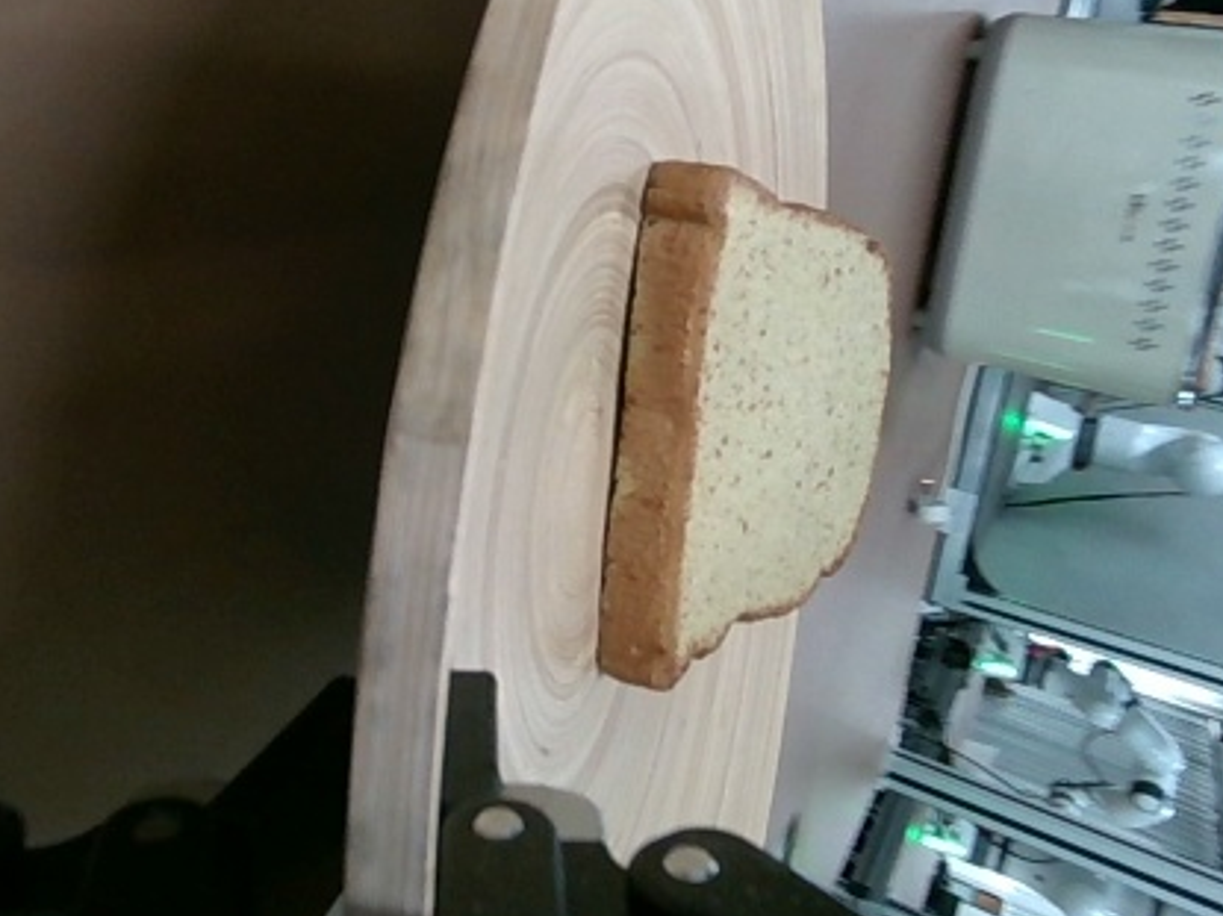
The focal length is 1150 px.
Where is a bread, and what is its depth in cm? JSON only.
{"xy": [758, 354], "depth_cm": 24.6}
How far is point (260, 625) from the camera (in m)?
0.21
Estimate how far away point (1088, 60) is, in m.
0.74
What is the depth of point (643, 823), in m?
0.27
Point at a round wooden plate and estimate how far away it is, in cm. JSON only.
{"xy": [652, 16], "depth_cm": 21.0}
